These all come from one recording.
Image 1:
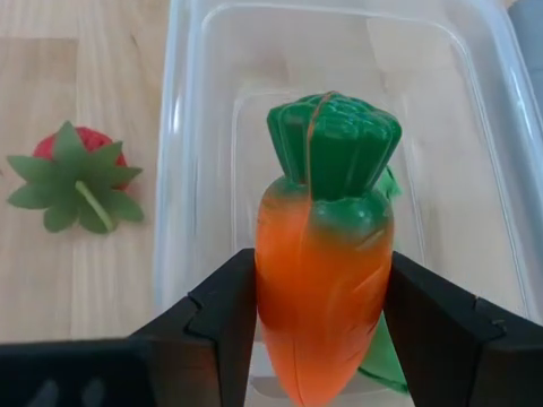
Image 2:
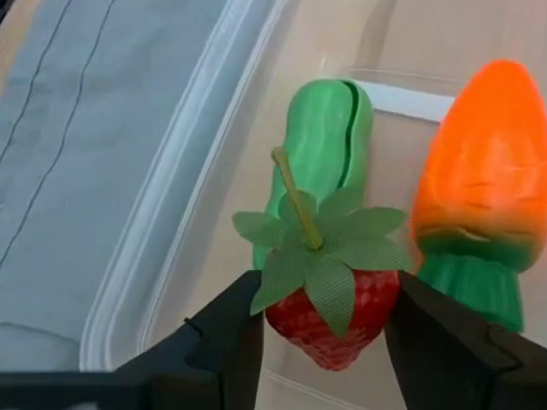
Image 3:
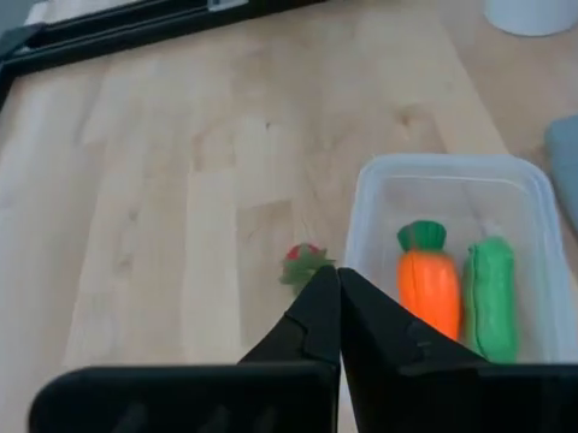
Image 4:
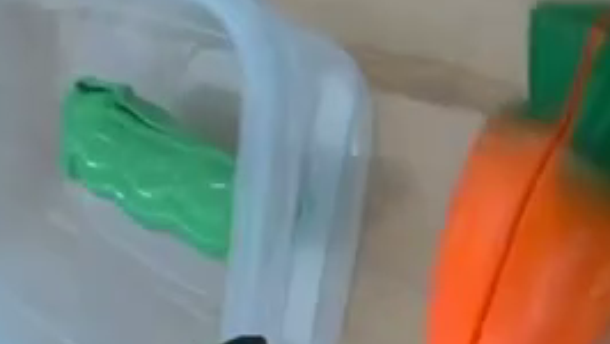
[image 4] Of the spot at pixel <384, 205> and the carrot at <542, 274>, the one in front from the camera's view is the carrot at <542, 274>.
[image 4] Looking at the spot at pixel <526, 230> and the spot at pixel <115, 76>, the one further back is the spot at pixel <115, 76>.
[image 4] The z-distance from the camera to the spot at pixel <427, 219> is 17.9 centimeters.
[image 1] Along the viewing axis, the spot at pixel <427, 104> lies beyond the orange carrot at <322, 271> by 10.1 centimeters.
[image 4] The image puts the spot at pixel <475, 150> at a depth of 12.9 centimeters.
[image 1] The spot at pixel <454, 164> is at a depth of 16.9 centimeters.
